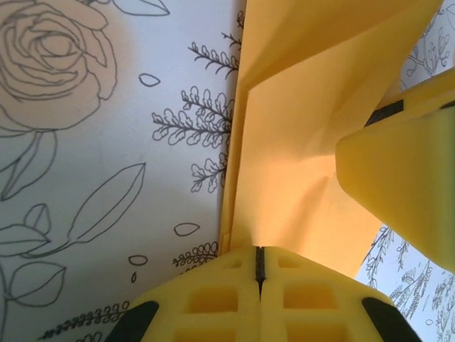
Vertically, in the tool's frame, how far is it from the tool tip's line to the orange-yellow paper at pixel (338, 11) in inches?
2.5 up
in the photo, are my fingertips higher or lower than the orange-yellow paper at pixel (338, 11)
lower
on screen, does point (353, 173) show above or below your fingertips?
above
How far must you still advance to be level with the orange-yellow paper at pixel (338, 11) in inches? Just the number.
1.8
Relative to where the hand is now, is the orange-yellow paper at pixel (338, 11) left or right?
right
